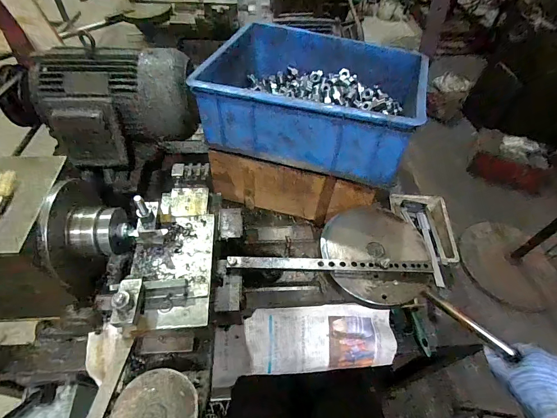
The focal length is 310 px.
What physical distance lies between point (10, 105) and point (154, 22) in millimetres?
693

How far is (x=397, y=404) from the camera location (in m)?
1.148

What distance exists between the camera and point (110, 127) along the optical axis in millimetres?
601

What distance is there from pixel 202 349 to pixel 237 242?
0.636 ft

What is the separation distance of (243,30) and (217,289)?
1.799 feet

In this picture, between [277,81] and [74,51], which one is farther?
[277,81]

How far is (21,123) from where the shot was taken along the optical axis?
66.8 cm

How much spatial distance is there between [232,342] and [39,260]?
324 millimetres

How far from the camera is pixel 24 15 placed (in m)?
0.707

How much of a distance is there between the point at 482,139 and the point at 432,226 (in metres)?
1.581

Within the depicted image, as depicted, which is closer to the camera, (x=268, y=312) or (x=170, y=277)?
(x=170, y=277)

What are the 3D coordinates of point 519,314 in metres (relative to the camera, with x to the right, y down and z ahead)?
(1.027, 0.449, 1.343)

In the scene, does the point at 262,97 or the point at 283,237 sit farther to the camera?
the point at 283,237

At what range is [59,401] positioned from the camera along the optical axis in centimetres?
56.3

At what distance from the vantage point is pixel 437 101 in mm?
2287

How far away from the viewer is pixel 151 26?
1.159 meters

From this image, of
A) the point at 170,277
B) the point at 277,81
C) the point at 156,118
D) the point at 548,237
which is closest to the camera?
the point at 170,277

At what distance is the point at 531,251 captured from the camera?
1445mm

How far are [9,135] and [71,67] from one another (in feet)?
0.642

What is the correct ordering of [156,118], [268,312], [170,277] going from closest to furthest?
[170,277]
[268,312]
[156,118]

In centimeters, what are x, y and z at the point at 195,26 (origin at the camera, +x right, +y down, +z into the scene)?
(-30.3, -66.8, 115.3)

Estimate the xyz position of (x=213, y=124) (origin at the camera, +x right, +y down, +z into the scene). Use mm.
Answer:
(-126, -162, 604)

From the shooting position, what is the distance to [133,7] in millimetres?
1118
